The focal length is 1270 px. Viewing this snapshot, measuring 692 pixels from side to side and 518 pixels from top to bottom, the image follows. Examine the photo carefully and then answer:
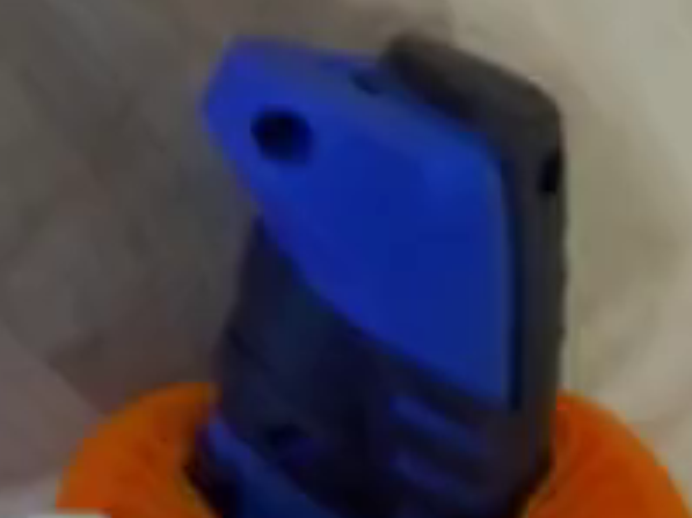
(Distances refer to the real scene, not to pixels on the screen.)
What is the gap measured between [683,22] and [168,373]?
0.338 ft

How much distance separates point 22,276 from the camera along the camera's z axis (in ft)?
0.616

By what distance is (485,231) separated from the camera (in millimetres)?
150

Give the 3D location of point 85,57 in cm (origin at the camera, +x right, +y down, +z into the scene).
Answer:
(-3.6, -2.8, 17.8)

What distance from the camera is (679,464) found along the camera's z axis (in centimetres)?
26.3

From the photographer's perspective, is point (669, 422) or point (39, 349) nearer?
point (39, 349)

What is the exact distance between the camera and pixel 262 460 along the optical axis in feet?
0.546

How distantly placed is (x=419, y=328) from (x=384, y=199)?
0.017m

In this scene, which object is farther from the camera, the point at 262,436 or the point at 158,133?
the point at 158,133

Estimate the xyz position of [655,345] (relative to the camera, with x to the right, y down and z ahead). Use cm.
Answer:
(6.0, 1.7, 24.4)

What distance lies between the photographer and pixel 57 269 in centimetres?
18.9

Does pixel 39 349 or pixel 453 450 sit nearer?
pixel 453 450

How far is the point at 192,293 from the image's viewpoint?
0.200 m

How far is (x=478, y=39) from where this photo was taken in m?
0.200

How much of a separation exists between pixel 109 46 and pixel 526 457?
80 mm

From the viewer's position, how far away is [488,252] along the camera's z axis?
0.151 meters

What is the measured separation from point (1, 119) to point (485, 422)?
0.078m

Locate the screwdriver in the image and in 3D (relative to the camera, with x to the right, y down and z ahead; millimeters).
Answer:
(387, 286), at (5, 3, 156)
